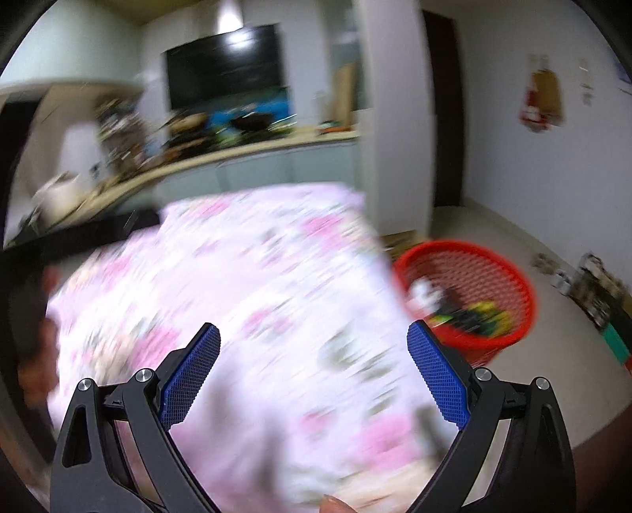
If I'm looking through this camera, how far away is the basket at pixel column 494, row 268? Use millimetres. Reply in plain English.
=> The basket at pixel column 494, row 268 has a depth from the camera of 303 mm.
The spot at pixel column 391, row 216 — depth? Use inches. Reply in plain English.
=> Relative to the camera, the spot at pixel column 391, row 216 sits at a depth of 46.4 in.
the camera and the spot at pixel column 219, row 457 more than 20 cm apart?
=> nope
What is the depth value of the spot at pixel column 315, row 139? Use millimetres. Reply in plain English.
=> The distance between the lens and the spot at pixel column 315, row 139 is 1168 mm.
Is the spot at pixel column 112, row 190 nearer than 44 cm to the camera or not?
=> nope
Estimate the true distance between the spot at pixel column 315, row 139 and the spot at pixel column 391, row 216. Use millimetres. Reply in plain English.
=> The actual distance between the spot at pixel column 315, row 139 and the spot at pixel column 391, row 216 is close to 561 mm.
